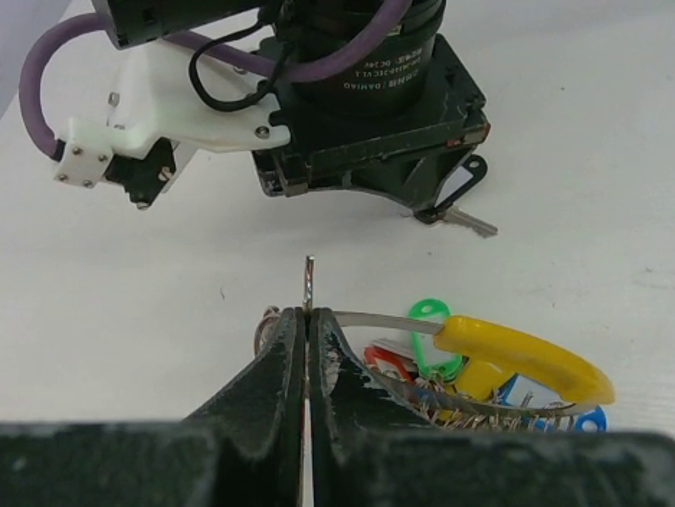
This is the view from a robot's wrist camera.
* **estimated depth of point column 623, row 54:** 33.0 cm
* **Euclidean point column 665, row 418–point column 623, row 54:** 21.0 cm
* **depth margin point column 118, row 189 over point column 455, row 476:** 43.0 cm
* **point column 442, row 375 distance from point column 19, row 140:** 52.1 cm
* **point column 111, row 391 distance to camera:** 36.0 cm
